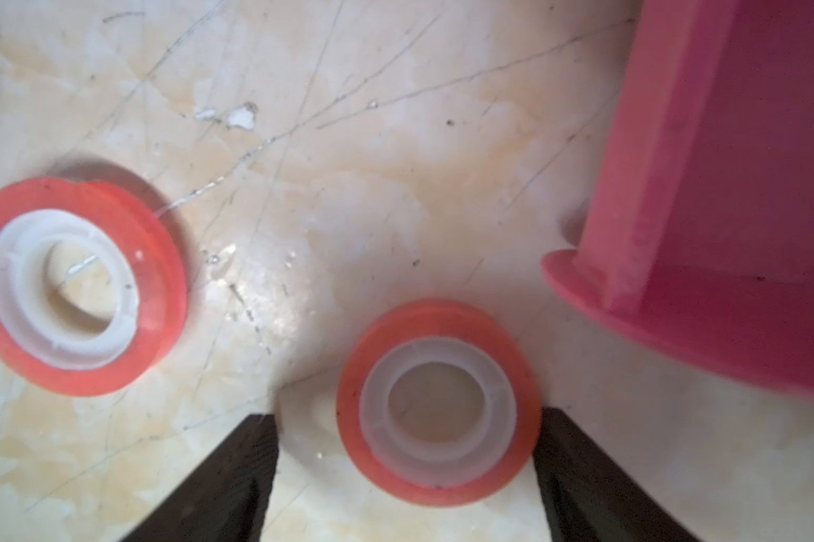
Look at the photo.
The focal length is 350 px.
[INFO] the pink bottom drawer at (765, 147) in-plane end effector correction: Right: 8.1 cm, up: 7.0 cm.
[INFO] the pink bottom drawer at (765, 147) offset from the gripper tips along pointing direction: 1.7 cm.
